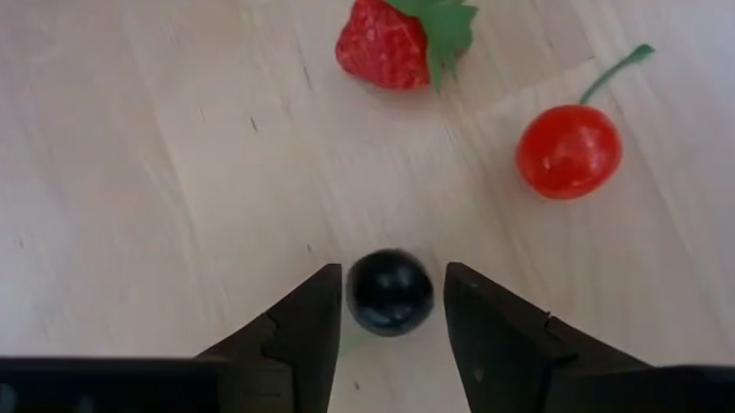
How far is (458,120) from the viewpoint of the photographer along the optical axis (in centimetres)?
12.1

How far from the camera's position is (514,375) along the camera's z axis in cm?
6.8

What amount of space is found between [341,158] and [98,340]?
10.9cm

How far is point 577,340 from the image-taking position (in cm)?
6.6

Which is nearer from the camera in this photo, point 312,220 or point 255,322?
point 255,322

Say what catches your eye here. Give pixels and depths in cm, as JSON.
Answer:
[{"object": "red cherry", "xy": [566, 152], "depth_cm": 9.8}, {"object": "red strawberry", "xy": [384, 44], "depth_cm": 10.5}, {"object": "small dark round berry", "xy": [391, 291], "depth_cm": 10.4}]

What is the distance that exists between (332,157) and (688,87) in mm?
101

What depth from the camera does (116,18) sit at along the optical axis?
0.478ft

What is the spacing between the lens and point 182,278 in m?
0.135

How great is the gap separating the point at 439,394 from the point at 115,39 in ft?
0.542

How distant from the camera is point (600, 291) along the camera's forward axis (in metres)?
0.111

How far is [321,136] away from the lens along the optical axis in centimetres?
12.9

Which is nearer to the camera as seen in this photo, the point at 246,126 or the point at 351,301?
the point at 351,301

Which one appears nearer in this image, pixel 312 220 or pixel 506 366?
pixel 506 366

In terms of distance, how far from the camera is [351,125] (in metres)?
0.127

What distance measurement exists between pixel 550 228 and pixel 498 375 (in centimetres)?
5.5

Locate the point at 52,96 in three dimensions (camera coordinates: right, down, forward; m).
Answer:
(-0.119, -0.042, 0.149)

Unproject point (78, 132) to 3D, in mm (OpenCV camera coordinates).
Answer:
(-107, -27, 146)
